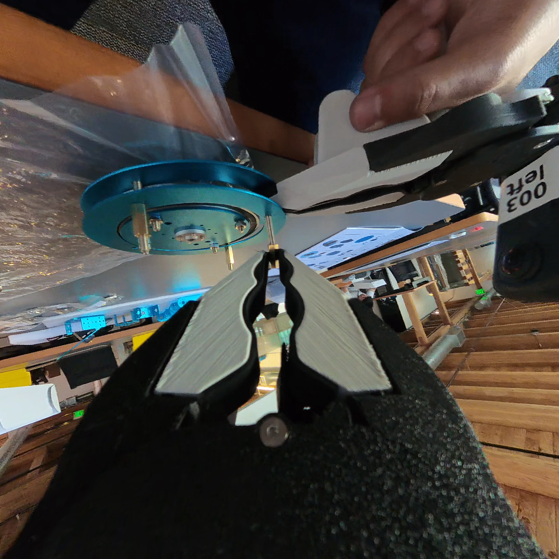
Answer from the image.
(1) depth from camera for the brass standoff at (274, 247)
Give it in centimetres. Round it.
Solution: Roughly 14 centimetres.
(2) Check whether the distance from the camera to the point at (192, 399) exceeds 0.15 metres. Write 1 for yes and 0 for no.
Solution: 0
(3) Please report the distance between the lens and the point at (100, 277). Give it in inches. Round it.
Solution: The camera is 11 inches from the point at (100, 277).
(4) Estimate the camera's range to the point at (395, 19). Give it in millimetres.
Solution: Around 131 millimetres.
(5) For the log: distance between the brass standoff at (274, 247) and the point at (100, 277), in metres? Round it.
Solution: Close to 0.26 metres.
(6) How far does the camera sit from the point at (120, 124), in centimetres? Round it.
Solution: I'd estimate 10 centimetres.
